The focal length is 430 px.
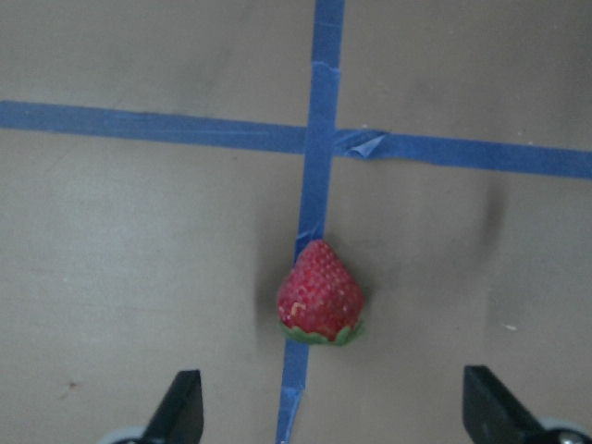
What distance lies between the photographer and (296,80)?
15.1 cm

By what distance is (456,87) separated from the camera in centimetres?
15.1

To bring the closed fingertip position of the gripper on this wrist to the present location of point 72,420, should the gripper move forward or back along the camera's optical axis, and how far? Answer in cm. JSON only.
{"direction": "forward", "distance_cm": 2.3}

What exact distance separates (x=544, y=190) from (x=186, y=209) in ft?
0.44

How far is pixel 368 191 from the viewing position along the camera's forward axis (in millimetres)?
160

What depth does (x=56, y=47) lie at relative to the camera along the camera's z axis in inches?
5.90

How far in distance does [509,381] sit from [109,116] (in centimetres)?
18.8

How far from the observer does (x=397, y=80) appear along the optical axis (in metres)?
0.15

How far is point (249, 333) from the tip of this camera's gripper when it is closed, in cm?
3.7

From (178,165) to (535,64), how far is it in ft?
0.43

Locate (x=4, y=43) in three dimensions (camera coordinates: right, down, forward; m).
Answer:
(-0.103, -0.064, 0.150)

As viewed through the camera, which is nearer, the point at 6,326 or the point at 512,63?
the point at 512,63

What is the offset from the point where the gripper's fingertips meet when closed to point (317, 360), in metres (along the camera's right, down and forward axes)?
(-0.004, -0.002, 0.016)

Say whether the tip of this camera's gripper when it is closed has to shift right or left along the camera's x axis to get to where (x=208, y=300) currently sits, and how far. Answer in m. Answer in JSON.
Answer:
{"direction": "left", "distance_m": 0.047}

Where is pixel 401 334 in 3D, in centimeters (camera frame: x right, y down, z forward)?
(4.2, 4.5, 17.3)

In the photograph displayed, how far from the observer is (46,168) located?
159 mm

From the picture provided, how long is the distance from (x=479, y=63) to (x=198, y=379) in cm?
14.4

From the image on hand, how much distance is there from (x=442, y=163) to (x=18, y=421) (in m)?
0.20

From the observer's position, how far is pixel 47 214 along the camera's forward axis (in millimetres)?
163

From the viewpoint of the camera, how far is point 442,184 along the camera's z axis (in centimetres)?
15.9

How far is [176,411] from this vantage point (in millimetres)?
119

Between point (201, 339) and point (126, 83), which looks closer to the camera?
point (126, 83)

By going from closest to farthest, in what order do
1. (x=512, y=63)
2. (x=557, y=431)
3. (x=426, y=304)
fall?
(x=557, y=431) < (x=512, y=63) < (x=426, y=304)

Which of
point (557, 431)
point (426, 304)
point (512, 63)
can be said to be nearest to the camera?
point (557, 431)

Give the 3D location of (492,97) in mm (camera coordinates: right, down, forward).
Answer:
(69, -45, 152)

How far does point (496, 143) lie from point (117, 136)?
0.452 feet
